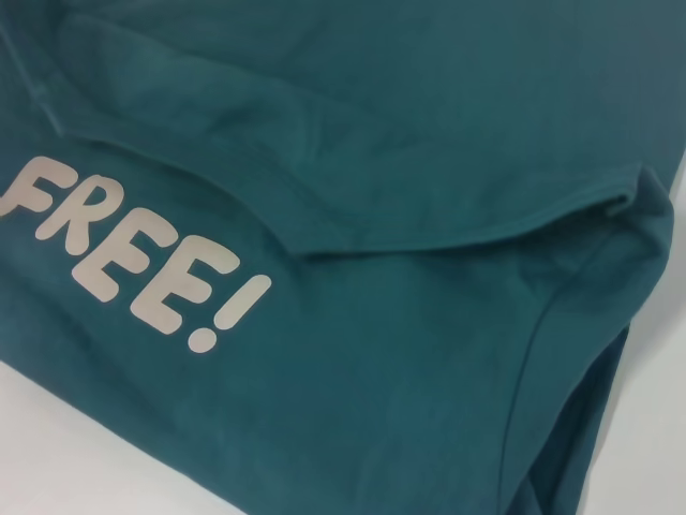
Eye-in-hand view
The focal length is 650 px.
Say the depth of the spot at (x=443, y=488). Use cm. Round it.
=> 25
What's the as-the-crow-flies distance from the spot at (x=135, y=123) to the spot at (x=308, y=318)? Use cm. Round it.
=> 17
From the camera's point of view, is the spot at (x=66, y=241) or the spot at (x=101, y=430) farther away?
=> spot at (x=66, y=241)
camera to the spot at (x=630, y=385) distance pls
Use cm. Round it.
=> 28
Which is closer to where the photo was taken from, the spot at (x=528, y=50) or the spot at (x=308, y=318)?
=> spot at (x=308, y=318)
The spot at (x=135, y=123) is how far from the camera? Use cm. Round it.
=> 39
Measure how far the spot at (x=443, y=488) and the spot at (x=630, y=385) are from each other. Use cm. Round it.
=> 10
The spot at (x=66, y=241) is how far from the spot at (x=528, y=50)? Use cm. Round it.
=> 28
